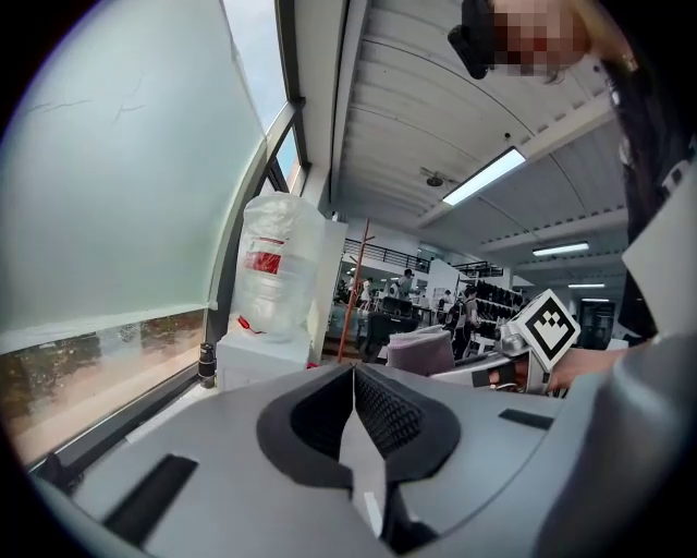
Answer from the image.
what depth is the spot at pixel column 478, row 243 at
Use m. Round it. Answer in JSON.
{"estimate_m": 3.43}
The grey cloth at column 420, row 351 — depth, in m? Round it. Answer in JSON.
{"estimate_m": 0.18}
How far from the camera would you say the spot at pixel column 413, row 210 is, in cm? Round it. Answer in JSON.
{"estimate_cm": 309}
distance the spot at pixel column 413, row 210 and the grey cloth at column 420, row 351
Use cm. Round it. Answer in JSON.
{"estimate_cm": 348}
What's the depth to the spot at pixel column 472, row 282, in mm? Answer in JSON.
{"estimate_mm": 3245}
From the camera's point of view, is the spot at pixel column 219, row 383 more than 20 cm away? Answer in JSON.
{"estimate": true}
